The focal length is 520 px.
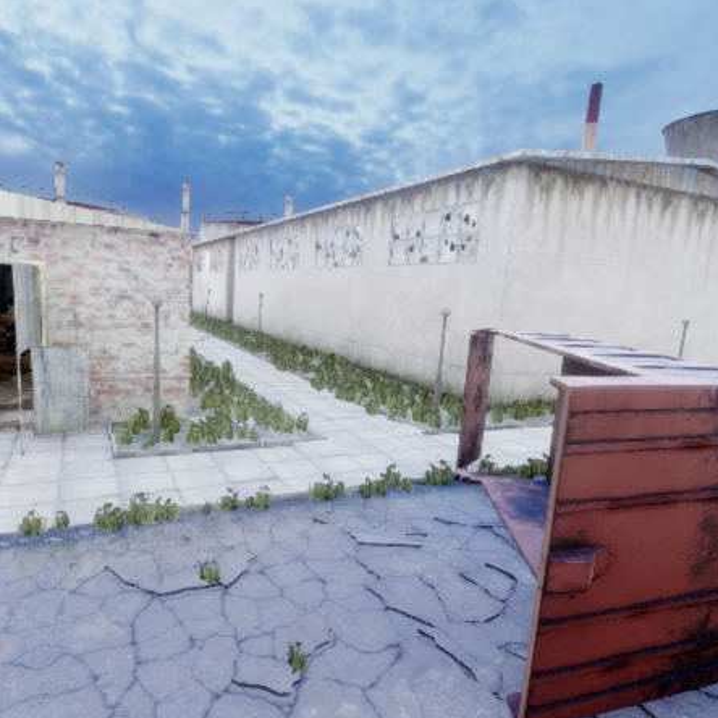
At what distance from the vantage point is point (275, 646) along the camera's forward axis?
5325 millimetres

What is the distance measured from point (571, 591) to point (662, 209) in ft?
64.8

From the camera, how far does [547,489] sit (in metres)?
10.5

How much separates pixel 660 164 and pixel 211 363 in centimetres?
1827

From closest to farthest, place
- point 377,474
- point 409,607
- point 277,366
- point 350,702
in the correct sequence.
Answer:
point 350,702 < point 409,607 < point 377,474 < point 277,366

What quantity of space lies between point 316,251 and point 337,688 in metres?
26.9

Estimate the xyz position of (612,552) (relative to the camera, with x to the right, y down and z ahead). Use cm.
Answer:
(214, 167, 461)

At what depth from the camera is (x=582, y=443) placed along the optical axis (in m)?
4.28

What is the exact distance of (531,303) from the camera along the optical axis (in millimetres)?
17864

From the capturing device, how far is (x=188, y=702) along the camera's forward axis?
4.45 m

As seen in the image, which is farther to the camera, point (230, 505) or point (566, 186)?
point (566, 186)

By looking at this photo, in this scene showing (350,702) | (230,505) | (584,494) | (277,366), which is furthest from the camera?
(277,366)

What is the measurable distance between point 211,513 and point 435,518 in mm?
3792

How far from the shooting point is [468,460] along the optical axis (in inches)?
457

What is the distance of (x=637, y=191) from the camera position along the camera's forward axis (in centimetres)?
1946

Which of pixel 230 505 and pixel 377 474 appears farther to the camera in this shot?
pixel 377 474

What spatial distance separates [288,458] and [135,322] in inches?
218

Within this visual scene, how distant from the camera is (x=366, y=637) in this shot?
5.63 m

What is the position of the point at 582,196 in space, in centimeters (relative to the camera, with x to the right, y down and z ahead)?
(730, -533, 1825)

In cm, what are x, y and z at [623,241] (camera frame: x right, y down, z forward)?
(920, -408, 1951)

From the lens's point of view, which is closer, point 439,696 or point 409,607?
point 439,696

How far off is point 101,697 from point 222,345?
2829 cm

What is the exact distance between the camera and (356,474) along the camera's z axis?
10758 millimetres
